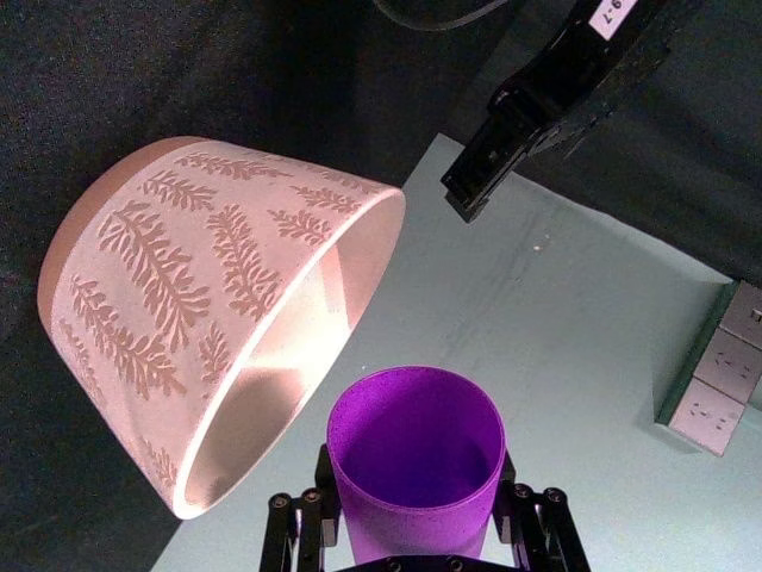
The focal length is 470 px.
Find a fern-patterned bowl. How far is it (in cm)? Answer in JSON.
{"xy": [155, 262], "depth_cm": 12.6}
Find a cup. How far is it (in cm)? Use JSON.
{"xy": [418, 459], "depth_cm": 16.7}
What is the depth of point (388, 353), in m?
0.78
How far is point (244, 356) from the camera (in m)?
0.11
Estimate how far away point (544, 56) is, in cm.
17.6
